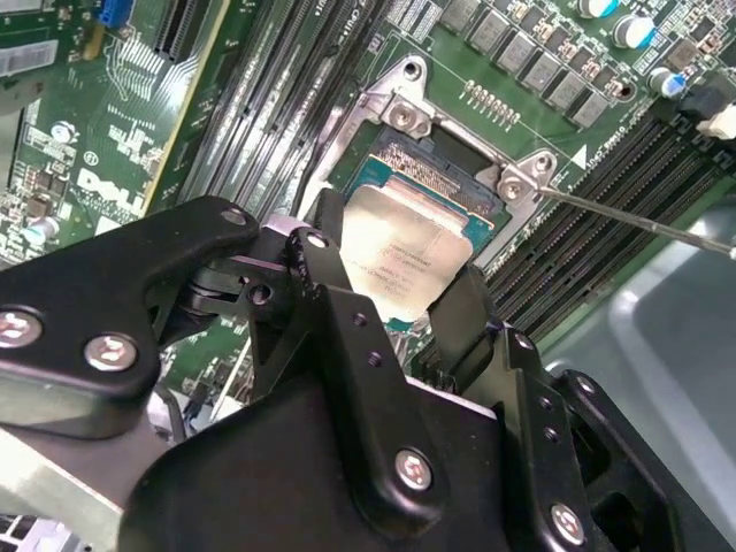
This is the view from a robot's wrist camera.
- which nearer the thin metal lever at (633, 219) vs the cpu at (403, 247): thin metal lever
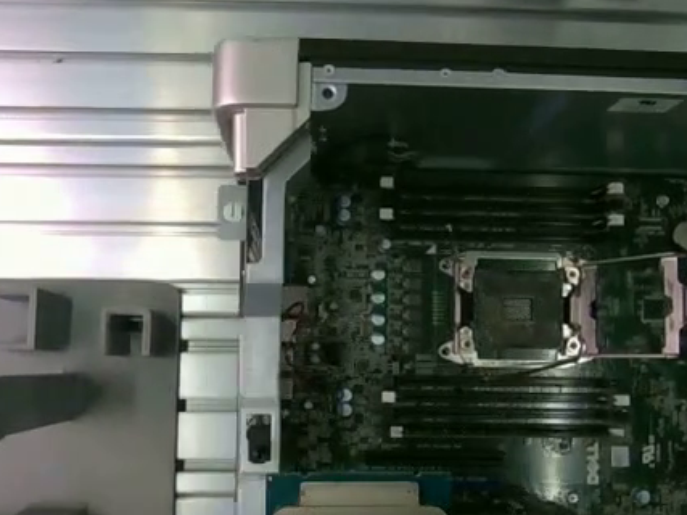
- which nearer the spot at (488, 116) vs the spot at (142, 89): spot at (488, 116)
